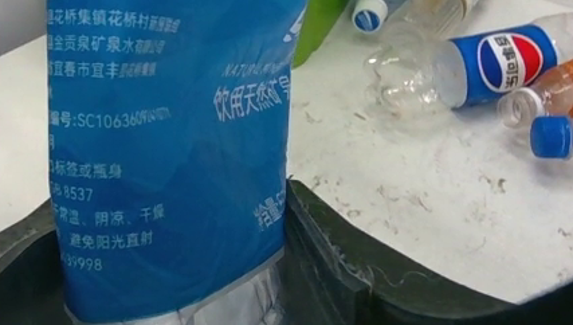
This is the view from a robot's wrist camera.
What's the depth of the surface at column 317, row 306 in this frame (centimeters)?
That's 9.6cm.
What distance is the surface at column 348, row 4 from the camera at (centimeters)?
Looks like 65.8cm.
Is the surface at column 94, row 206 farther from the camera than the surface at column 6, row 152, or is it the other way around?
The surface at column 6, row 152 is further away.
